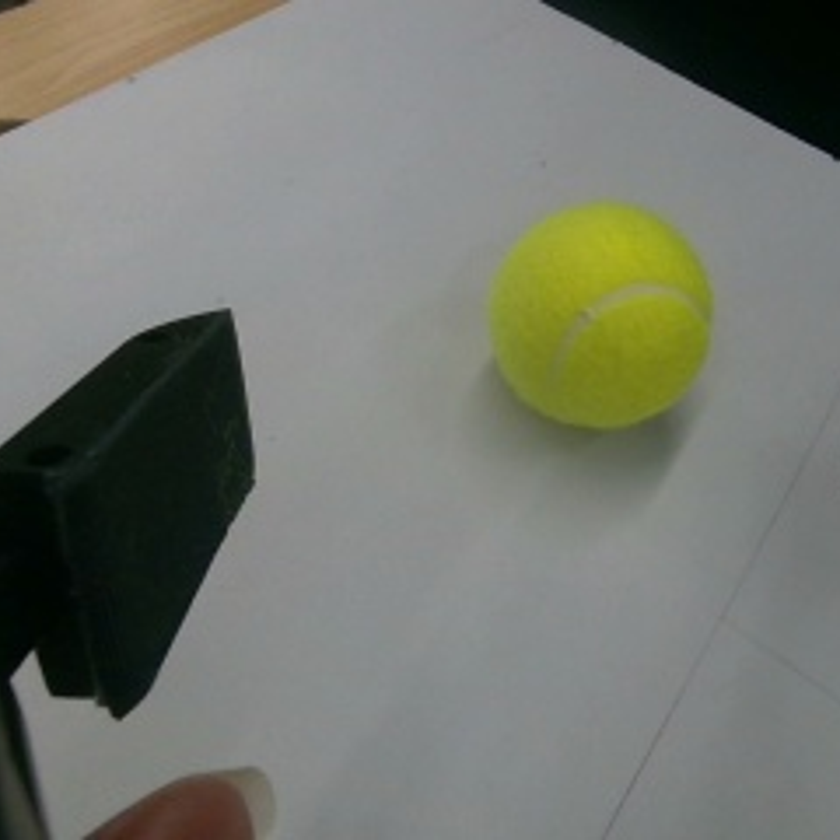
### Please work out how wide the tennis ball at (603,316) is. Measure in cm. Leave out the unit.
6.1

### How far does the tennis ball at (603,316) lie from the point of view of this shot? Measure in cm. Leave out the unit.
19.8

